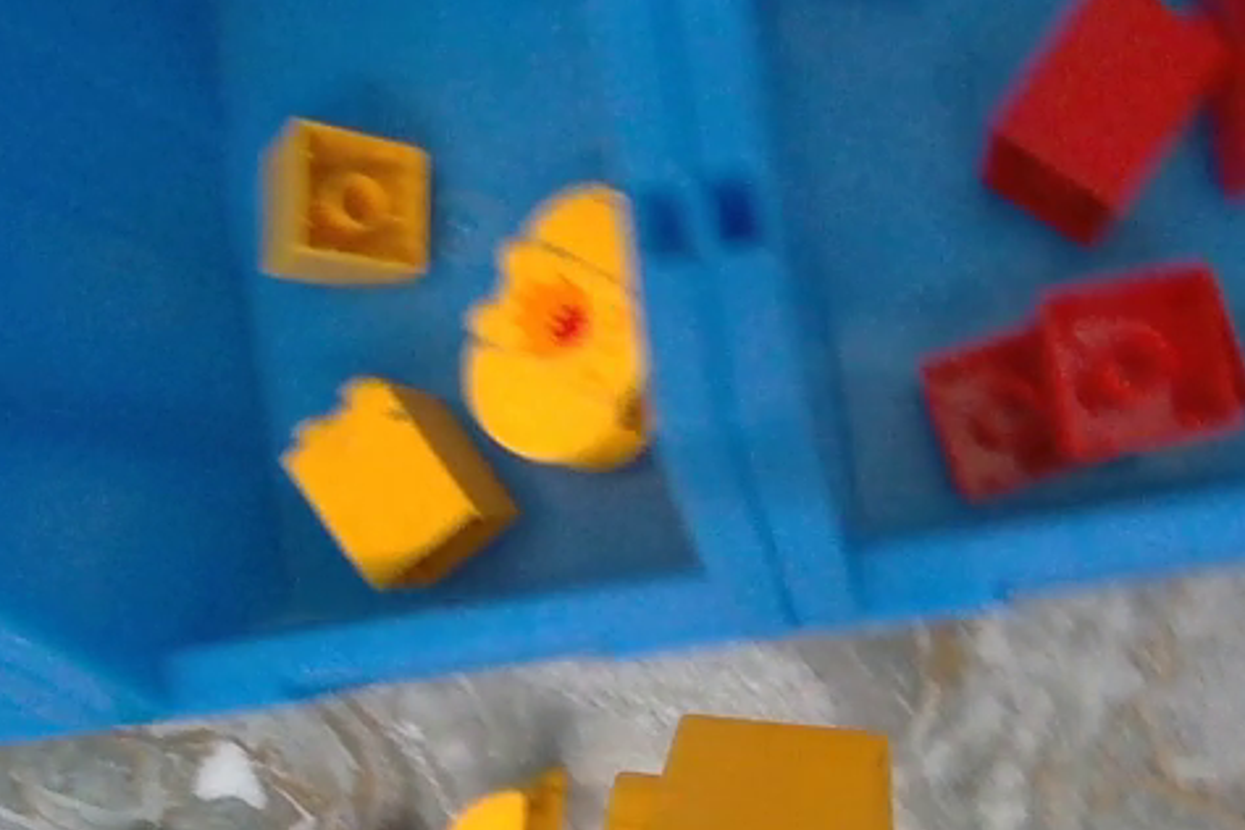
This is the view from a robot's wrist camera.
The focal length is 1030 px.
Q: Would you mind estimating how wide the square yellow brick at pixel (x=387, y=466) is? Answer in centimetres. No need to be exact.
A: 4 centimeters
